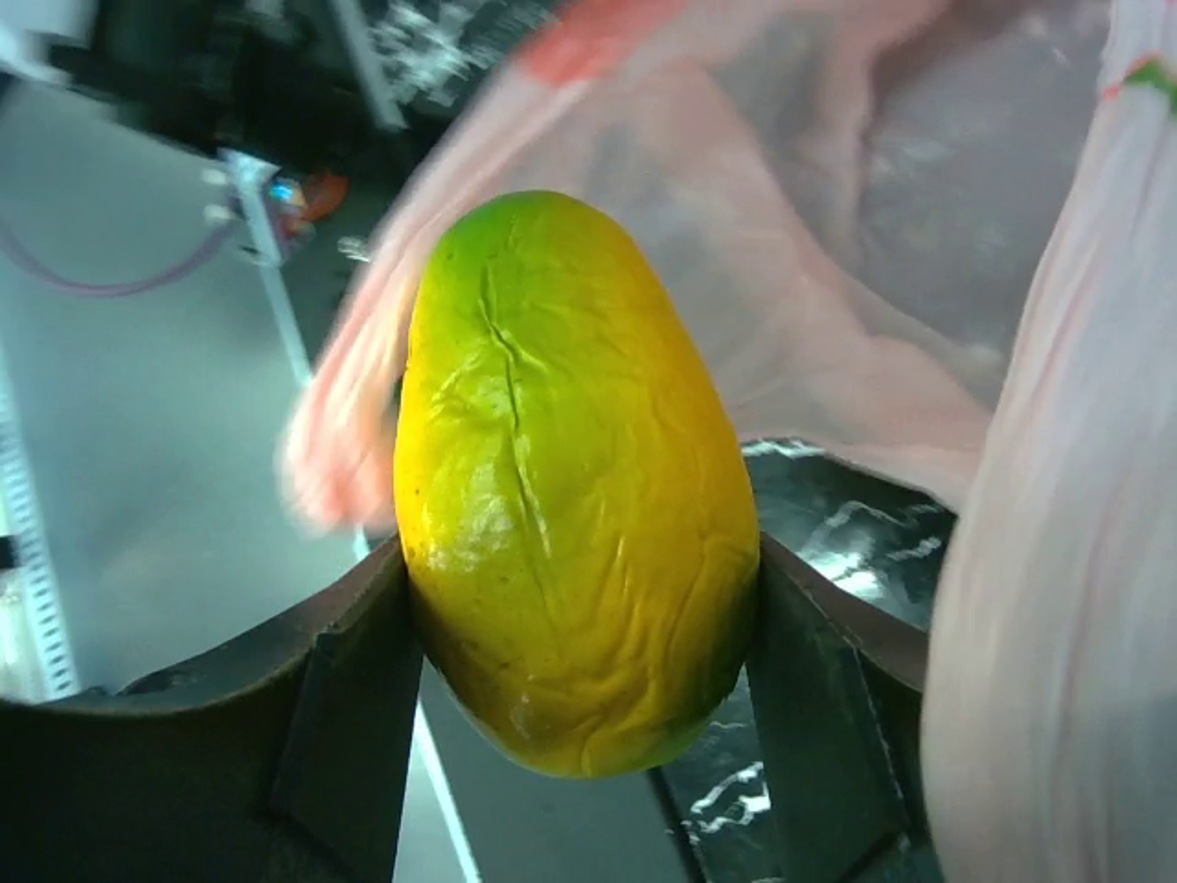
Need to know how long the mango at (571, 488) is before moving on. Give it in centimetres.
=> ~10 cm
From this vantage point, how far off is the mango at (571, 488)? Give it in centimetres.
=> ~11 cm
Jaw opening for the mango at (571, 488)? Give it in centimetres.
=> ~6 cm
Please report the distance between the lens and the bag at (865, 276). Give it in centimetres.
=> ~29 cm
